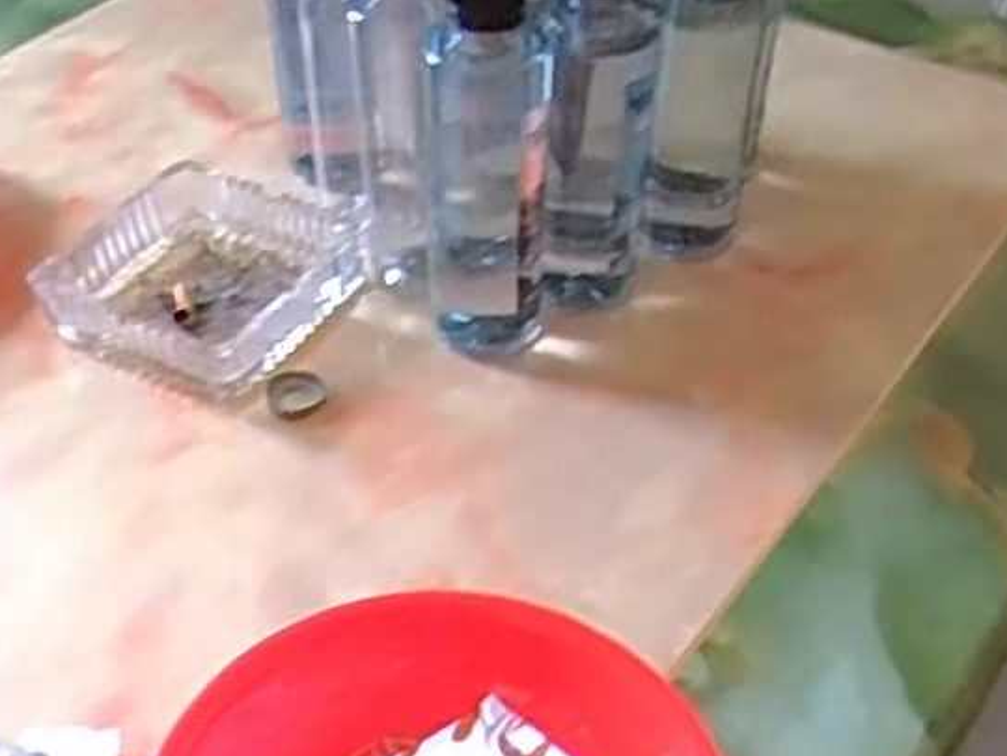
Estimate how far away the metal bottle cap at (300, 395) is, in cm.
60.6
